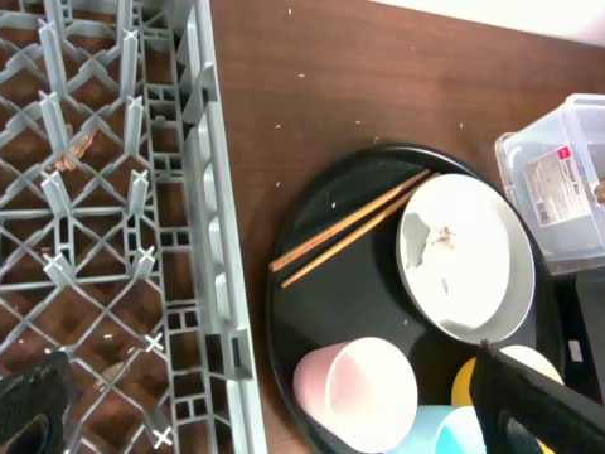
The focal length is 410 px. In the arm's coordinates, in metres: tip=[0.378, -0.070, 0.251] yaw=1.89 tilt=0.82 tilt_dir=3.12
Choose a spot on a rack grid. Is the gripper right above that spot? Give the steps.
Rack grid: at (78, 144)
Where the gripper would land: (165, 359)
Offset right in the picture ≈ -0.084 m
Offset up in the picture ≈ 0.169 m
Picture right, in the arm's axes = (cos(yaw), sin(yaw)) = (cos(1.89), sin(1.89)) = (-0.314, 0.949)
Picture up, in the arm's axes = (-sin(yaw), cos(yaw)) = (-0.949, -0.314)
Move = offset right × picture right + offset up × picture up = -0.084 × (-0.314, 0.949) + 0.169 × (-0.949, -0.314) = (-0.134, -0.133) m
Goal = tip + move = (0.378, -0.070) + (-0.134, -0.133) = (0.244, -0.203) m
Distance to move = √((-0.134)² + (-0.133)²) = 0.189 m
Lined up (within 0.02 m)? 0.189 ≥ 0.02, so no
